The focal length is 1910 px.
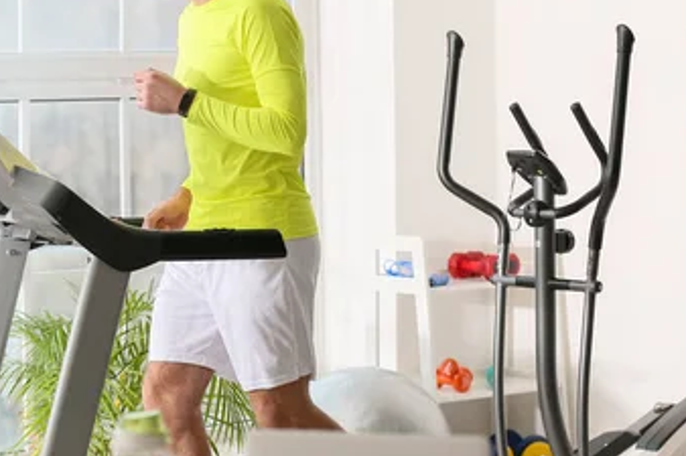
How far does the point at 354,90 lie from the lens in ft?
19.1

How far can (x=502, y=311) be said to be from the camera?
499cm

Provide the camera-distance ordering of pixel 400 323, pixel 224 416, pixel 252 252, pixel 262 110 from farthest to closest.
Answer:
pixel 400 323, pixel 224 416, pixel 262 110, pixel 252 252

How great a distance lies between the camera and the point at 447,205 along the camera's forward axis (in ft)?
19.2

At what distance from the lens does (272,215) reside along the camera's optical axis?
13.0ft

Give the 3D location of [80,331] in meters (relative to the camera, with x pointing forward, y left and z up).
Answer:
(3.06, 0.42, -0.17)

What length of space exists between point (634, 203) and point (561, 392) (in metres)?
0.64

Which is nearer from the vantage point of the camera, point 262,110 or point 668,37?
point 262,110

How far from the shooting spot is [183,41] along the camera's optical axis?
4.09 m

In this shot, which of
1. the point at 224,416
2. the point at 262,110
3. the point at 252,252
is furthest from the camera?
the point at 224,416

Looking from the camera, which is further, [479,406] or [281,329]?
[479,406]

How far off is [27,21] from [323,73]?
1067 mm

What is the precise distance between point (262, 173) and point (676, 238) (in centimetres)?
190

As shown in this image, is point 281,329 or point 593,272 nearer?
point 281,329

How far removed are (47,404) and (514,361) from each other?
1.92 meters

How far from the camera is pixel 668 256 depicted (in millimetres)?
5538

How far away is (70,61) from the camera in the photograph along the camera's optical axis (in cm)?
524

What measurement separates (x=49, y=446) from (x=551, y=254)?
2141mm

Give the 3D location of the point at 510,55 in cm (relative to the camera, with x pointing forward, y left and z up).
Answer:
(594, -52, 53)

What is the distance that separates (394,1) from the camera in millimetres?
5698

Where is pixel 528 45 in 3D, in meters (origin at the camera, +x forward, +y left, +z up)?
(5.89, -0.57, 0.56)

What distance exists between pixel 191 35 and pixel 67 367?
1.18m

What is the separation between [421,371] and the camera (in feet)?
18.6
